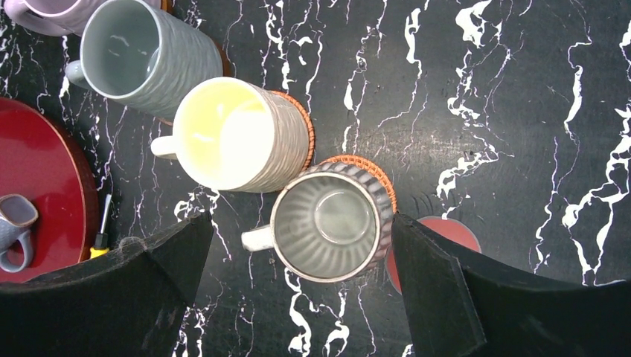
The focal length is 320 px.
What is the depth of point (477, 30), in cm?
29.6
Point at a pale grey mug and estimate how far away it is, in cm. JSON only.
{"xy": [18, 211], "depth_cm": 40.3}
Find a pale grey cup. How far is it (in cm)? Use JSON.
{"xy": [327, 232], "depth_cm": 31.8}
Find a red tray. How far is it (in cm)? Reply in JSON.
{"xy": [45, 169], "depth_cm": 41.6}
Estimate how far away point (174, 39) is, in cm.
27.5
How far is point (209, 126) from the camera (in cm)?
29.1
